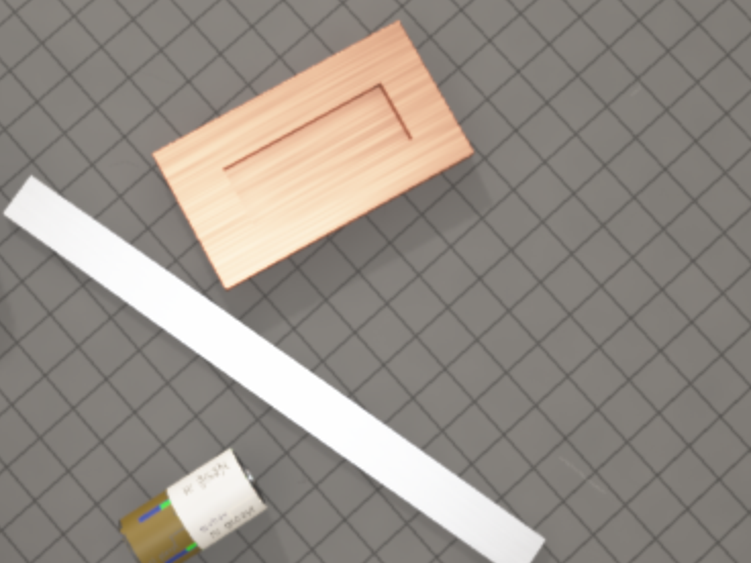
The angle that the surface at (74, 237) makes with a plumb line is 90 degrees.
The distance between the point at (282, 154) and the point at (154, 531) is 15 cm.
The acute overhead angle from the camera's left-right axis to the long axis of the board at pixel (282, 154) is 29 degrees.
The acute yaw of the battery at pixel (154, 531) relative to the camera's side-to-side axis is 33 degrees.
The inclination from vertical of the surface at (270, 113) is 90 degrees.
